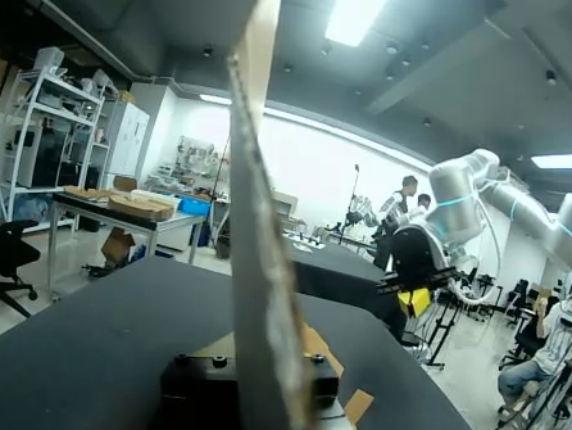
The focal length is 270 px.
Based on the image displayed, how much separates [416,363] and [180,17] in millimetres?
4348

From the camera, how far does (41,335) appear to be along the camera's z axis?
0.715 ft

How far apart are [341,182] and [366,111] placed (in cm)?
143.8

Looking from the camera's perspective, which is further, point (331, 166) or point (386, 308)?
point (331, 166)

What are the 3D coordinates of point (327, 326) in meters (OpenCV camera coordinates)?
(0.101, 0.253, 0.577)

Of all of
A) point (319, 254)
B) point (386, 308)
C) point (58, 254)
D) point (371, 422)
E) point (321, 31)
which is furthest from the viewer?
point (321, 31)

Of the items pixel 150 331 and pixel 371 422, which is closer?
pixel 371 422

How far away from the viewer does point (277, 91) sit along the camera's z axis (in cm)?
431.1

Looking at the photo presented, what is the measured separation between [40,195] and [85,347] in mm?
2820

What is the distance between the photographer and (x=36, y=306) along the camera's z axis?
107.6 centimetres

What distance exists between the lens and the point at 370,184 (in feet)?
16.76

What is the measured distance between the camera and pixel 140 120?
3.56 metres

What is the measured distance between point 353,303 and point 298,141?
13.419ft

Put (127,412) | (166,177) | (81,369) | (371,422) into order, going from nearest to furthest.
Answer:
(127,412) < (81,369) < (371,422) < (166,177)

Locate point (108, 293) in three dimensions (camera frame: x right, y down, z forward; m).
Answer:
(-0.331, 0.144, 0.411)

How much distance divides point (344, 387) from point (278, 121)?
16.171ft

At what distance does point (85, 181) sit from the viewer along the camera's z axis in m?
2.84

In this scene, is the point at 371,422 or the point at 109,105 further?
the point at 109,105

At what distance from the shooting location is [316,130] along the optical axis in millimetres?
4956

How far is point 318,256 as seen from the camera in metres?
1.49

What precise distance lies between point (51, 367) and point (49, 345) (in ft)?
0.15

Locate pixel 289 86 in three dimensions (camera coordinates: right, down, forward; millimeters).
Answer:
(112, -2230, 4324)

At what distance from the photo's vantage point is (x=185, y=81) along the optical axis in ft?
13.50
